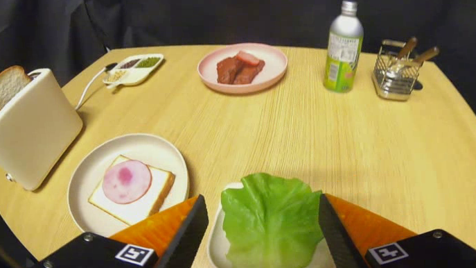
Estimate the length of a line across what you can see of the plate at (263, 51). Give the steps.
Physical size ~ 20.7 cm
Opposite edges: (197, 68), (286, 68)
Size in pixels = 286 - 197 = 89 px
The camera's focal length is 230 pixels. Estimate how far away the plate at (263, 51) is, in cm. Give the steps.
Depth = focal length * physical size / size in pixels = 230 * 20.7 / 89 = 53.5 cm
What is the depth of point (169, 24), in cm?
76.4
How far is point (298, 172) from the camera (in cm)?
28.9
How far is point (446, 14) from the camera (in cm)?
47.7
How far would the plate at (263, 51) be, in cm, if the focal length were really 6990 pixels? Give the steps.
Depth = focal length * physical size / size in pixels = 6990 * 20.7 / 89 = 1625.8 cm
